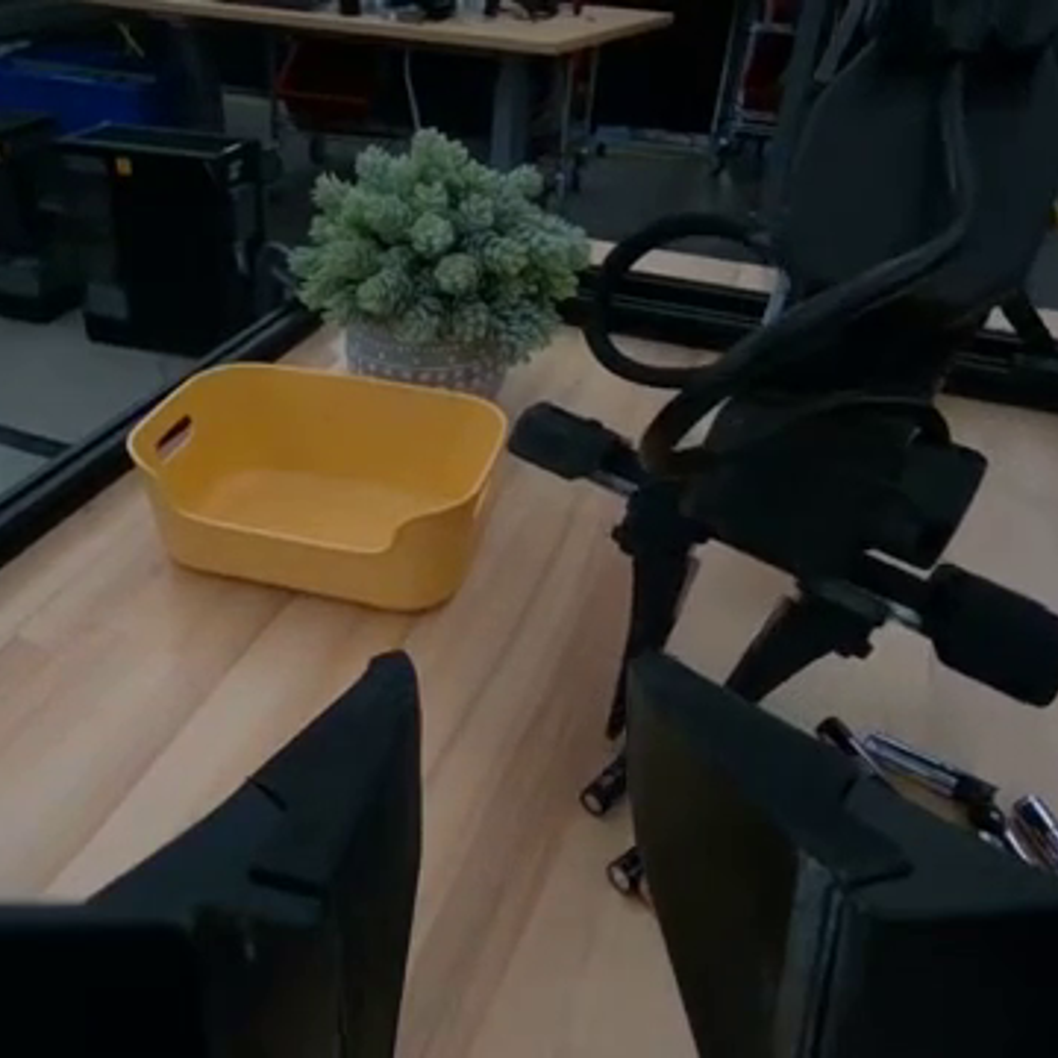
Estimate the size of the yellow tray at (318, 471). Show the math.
Real size ≈ 15.7 cm
Edge pixels: (129, 440), (480, 513)
Size in the image = √((480 − 129)² + (513 − 440)²) = 359 px
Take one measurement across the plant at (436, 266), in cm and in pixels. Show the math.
Real size ≈ 9.8 cm
Edge pixels: (410, 341), (472, 163)
Size in the image = √((472 − 410)² + (341 − 163)²) = 188 px
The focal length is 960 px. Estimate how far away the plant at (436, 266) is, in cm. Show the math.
Distance = focal length × real size / size in the image = 960 × 9.8 / 188 = 50.0 cm
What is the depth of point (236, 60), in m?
3.456
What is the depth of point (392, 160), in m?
0.484
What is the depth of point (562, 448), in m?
0.319
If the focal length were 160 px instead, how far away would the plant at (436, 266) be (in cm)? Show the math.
Distance = focal length × real size / size in the image = 160 × 9.8 / 188 = 8.3 cm
